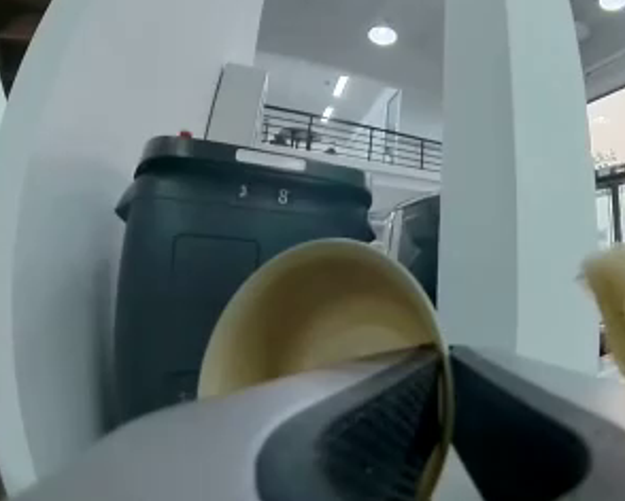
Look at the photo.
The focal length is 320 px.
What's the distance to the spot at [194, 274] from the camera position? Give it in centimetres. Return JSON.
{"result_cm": 62.7}

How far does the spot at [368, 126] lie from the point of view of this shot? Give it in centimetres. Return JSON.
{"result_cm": 540.9}

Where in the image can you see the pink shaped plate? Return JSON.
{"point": null}

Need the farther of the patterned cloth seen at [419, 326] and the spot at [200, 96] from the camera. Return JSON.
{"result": null}

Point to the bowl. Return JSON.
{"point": [319, 323]}

